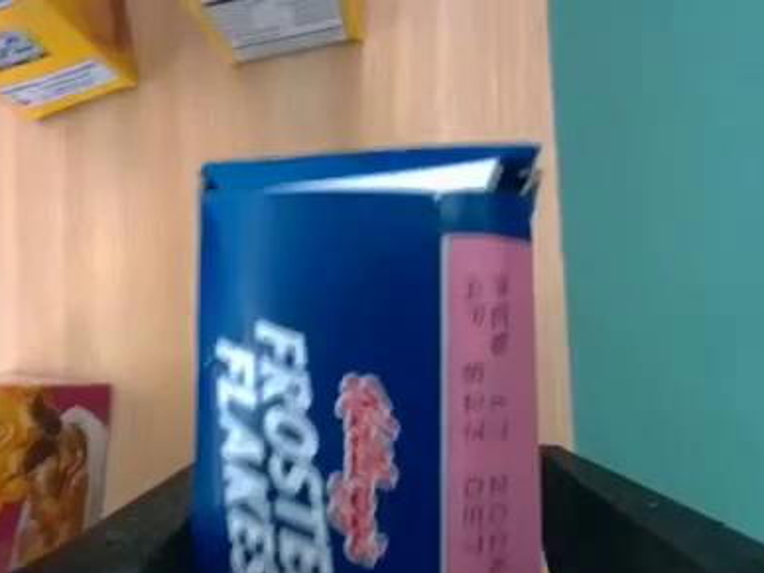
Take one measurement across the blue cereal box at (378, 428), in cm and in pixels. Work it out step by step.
True size ≈ 3.6 cm
Endpoints: (200, 431), (535, 426)
Size in the image = sqrt((535 - 200)^2 + (431 - 426)^2) = 335 px
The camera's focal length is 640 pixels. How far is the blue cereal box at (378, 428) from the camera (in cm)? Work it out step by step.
Depth = focal length * true size / size in the image = 640 * 3.6 / 335 = 6.9 cm
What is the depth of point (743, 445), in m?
0.211
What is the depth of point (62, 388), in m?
0.182
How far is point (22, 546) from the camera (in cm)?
16.9
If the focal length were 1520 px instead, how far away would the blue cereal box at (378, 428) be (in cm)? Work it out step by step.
Depth = focal length * true size / size in the image = 1520 * 3.6 / 335 = 16.3 cm
